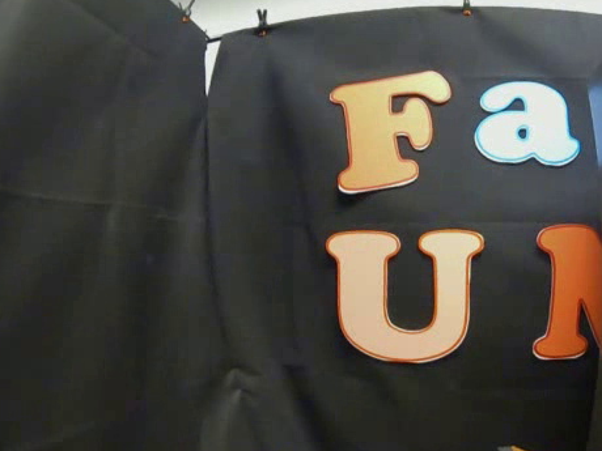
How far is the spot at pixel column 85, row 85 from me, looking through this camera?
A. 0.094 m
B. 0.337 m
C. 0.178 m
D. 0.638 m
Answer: D
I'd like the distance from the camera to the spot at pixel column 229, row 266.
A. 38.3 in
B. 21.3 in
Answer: A
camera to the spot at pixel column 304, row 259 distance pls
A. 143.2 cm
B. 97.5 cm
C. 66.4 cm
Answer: B
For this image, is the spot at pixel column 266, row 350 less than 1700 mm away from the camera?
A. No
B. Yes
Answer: B
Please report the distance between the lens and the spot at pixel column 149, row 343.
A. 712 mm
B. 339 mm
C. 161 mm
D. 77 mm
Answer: A
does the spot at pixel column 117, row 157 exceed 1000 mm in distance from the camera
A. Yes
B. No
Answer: B
